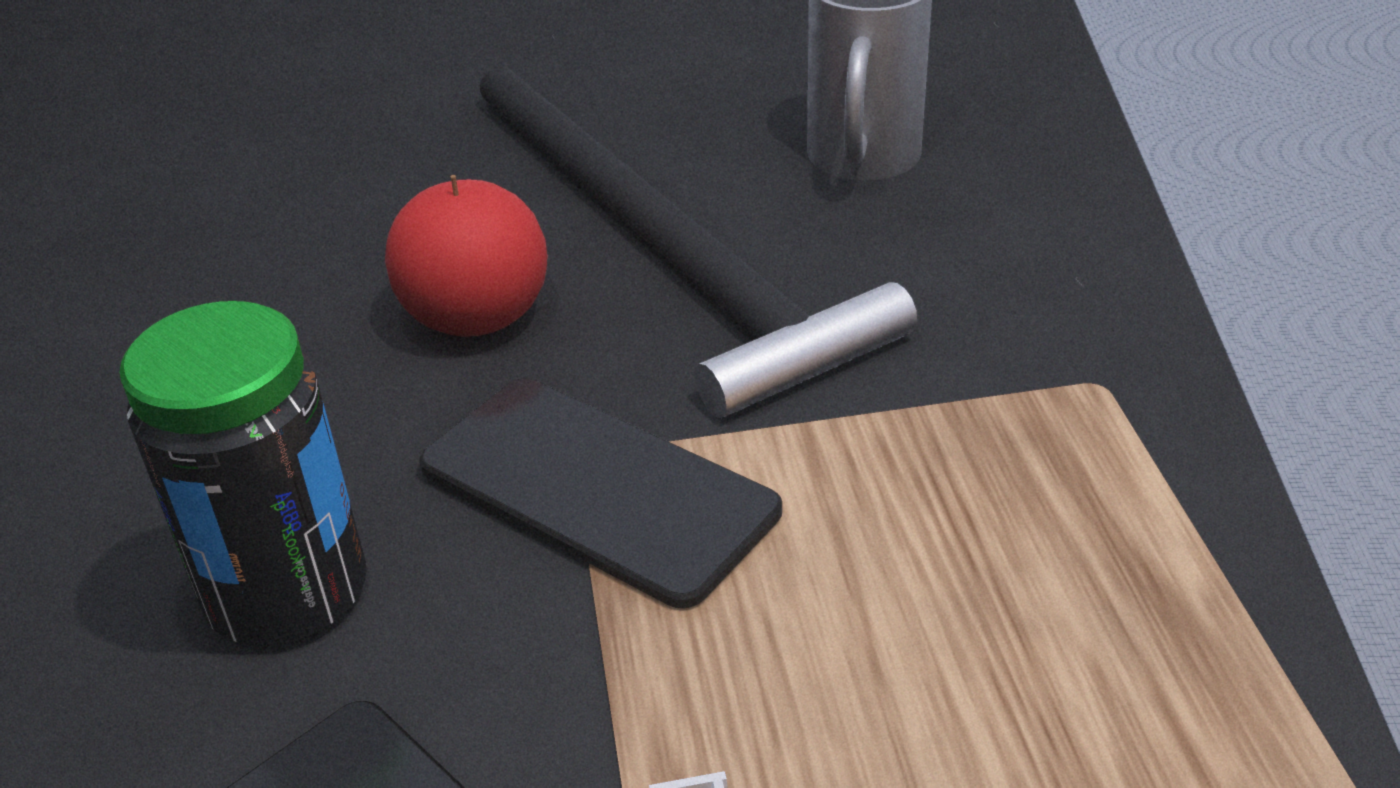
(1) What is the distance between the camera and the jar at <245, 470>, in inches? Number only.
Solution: 19.7
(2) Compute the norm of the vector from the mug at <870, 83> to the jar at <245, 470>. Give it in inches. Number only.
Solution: 16.6
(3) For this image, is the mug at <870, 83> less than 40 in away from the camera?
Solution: Yes
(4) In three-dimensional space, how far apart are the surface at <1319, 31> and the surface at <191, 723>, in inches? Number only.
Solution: 110.8
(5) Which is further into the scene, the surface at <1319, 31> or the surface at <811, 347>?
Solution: surface at <1319, 31>
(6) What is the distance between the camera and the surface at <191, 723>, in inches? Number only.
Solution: 21.0
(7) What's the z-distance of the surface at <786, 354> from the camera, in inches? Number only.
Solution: 25.8
